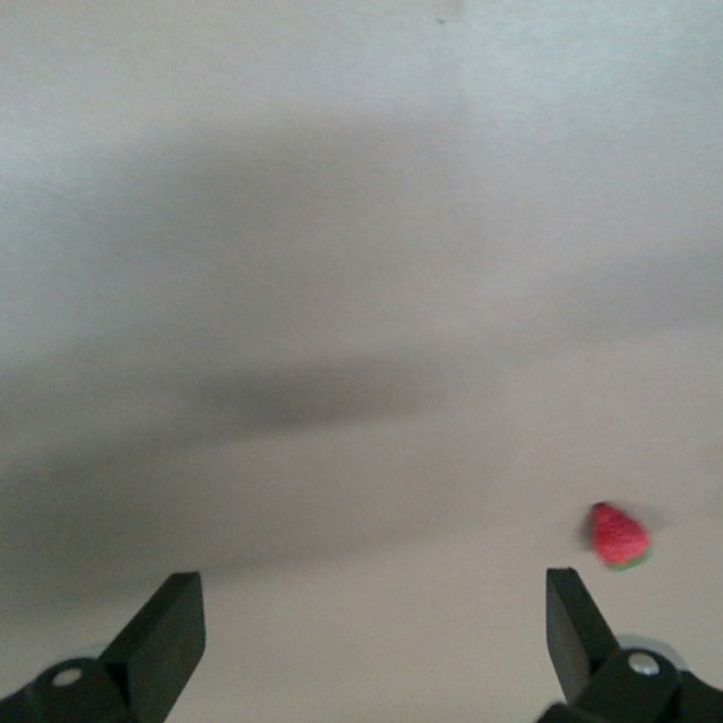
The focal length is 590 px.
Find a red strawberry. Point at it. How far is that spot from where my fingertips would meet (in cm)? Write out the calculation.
Where the fingertips would meet: pixel (376, 576), depth ≈ 16.4 cm
Red strawberry: pixel (619, 541), depth ≈ 32.9 cm
Forward = object depth − fingertip depth = 32.9 − 16.4 = 16.5 cm
Right of the fingertips ≈ 12.7 cm
Down from the fingertips ≈ 4.1 cm
Total distance = √(forward² + right² + down²) = √(16.5² + 12.7² + 4.1²) = 21.2 cm
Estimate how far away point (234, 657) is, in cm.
38.5
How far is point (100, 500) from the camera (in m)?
0.331
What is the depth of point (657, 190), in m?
0.269
